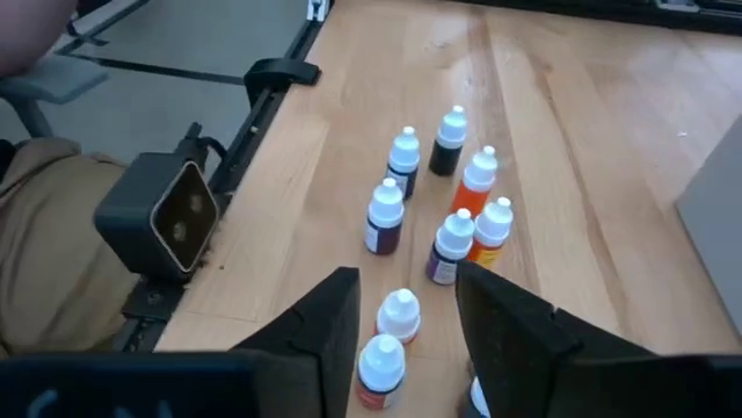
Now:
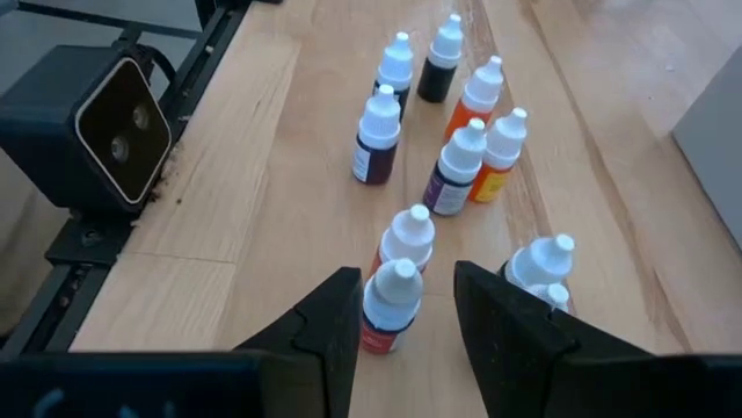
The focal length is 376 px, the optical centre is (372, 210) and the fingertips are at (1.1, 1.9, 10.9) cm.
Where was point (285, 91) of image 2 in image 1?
[314, 167]
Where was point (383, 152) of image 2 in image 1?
[389, 230]
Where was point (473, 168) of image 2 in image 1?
[464, 248]
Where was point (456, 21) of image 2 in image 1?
[459, 111]
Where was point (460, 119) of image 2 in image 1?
[462, 196]
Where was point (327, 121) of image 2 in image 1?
[347, 195]
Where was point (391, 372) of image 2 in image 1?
out of view
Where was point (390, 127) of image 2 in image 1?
[394, 210]
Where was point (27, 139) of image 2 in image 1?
[117, 230]
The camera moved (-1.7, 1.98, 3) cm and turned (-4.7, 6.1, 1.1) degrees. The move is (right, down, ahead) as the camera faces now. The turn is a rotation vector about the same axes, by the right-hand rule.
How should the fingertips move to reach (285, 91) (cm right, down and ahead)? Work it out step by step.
In image 1: (314, 167)
Lens distortion: small
With the camera's turn undone = (314, 167) rotated by (4.7, -6.1, -1.1) degrees = (270, 136)
Disparity in y = 136 - 91 = 45 px
Pixels from centre = 136 - 210 = -74 px
Depth = (focal length * move down - pixels from centre * move ahead) / disparity = (376 * 1.98 - (-74) * 3) / 45 = (744.48 - (-222)) / 45 = 966.48 / 45 = 21.5 cm
Right of the camera = (x - centre x) * depth / focal length = (285 - 372) * 21.5 / 376 = -5.0 cm
Down from the camera = (y - centre y) * depth / focal length = (91 - 210) * 21.5 / 376 = -6.8 cm
Offset = (right, down, depth) - fingertips = (-5.0, -6.8, 21.5) - (1.1, 1.9, 10.9) = (-6.1, -8.7, 10.6) cm
Between the fingers? no
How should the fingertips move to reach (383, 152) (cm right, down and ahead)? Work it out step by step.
In image 1: (389, 230)
Lens distortion: small
With the camera's turn undone = (389, 230) rotated by (4.7, -6.1, -1.1) degrees = (349, 199)
Disparity in y = 199 - 152 = 47 px
Pixels from centre = 199 - 210 = -11 px
Depth = (focal length * move down - pixels from centre * move ahead) / disparity = (376 * 1.98 - (-11) * 3) / 47 = (744.48 - (-33)) / 47 = 777.48 / 47 = 16.5 cm
Right of the camera = (x - centre x) * depth / focal length = (383 - 372) * 16.5 / 376 = 0.5 cm
Down from the camera = (y - centre y) * depth / focal length = (152 - 210) * 16.5 / 376 = -2.5 cm
Offset = (right, down, depth) - fingertips = (0.5, -2.5, 16.5) - (1.1, 1.9, 10.9) = (-0.6, -4.4, 5.6) cm
Between the fingers? no
